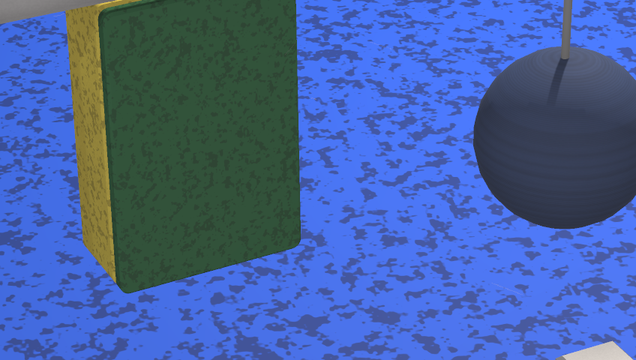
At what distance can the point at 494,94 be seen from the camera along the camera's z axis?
807 mm

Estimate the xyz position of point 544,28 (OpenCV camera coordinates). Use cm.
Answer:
(13.2, -8.8, 129.7)

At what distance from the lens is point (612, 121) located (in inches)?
31.07

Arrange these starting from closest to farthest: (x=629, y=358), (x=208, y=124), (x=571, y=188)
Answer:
(x=208, y=124) < (x=571, y=188) < (x=629, y=358)

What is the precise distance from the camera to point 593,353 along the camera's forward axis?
0.980 m

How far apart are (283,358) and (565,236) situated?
17.1 centimetres

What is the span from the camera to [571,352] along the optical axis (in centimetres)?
98.1

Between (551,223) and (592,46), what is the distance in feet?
1.578

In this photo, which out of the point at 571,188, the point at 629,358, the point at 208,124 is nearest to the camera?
the point at 208,124

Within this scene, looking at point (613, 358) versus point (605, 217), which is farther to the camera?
point (613, 358)

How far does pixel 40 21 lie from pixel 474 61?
10.11 inches

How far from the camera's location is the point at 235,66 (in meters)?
0.739

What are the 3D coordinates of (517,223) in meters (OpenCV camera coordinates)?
(0.098, 0.022, 1.102)

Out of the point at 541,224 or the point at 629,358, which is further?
the point at 629,358

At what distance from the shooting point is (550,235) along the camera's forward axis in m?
1.092

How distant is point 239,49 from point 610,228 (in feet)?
1.327

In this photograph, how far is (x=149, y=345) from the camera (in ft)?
3.314

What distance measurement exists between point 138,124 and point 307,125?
0.466 m

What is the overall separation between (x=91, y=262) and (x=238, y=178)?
1.072ft

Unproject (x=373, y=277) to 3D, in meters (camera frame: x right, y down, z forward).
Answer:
(0.026, 0.046, 1.059)

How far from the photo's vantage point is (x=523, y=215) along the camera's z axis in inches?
31.99

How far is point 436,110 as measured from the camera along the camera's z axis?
1208 millimetres

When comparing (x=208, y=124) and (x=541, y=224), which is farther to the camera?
(x=541, y=224)
